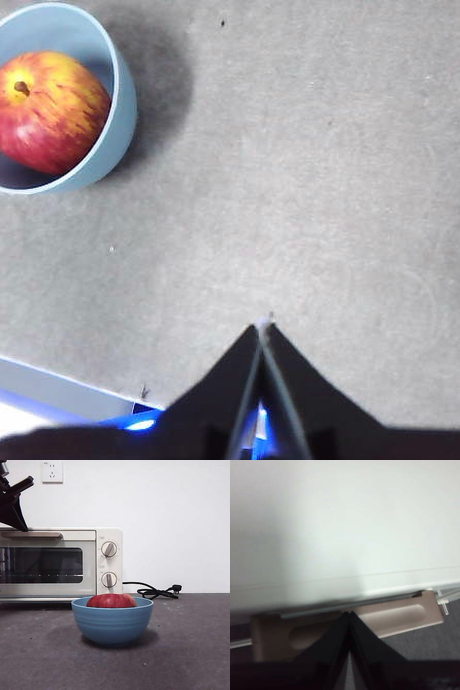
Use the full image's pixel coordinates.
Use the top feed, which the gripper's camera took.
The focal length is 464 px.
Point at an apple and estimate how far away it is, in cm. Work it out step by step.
Position in the image: (45, 112)
Opposite edges: (16, 161), (68, 57)
Size in the image = √((68 - 16)² + (161 - 57)²) = 116 px
Real size ≈ 7.1 cm
Depth = focal length · real size / size in the image = 464 · 7.1 / 116 = 28.4 cm
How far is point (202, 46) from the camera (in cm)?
31.8
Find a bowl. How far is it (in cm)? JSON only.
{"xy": [120, 115], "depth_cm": 27.5}
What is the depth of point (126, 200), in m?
0.32
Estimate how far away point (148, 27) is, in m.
0.33
